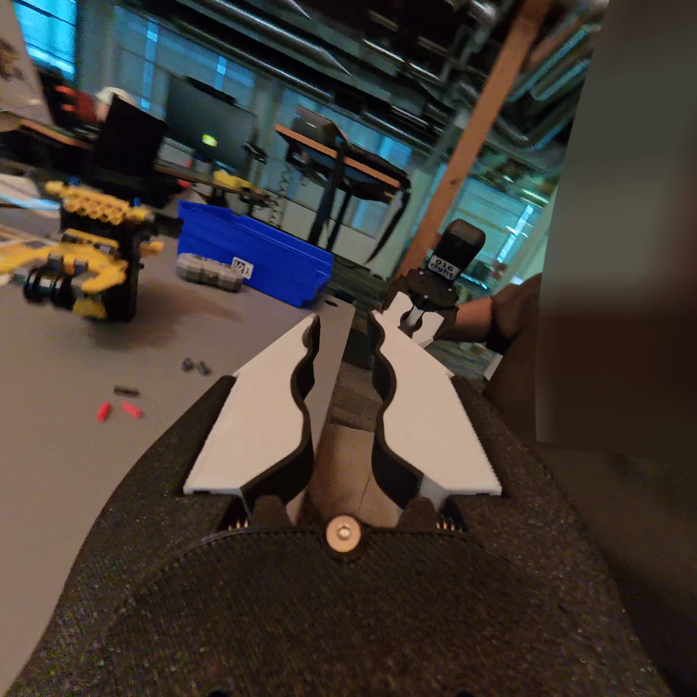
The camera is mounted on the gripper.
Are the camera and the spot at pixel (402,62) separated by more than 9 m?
no
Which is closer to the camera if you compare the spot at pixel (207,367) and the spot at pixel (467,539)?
Between the spot at pixel (207,367) and the spot at pixel (467,539), the one closer to the camera is the spot at pixel (467,539).
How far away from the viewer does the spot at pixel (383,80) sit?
Relative to the camera, the spot at pixel (383,80) sits at a depth of 4.41 m.
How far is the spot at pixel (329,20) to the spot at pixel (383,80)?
The 3D distance between the spot at pixel (329,20) and the spot at pixel (383,80) comes to 1.07 m.
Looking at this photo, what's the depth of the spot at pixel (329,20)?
The depth of the spot at pixel (329,20) is 3.68 m.
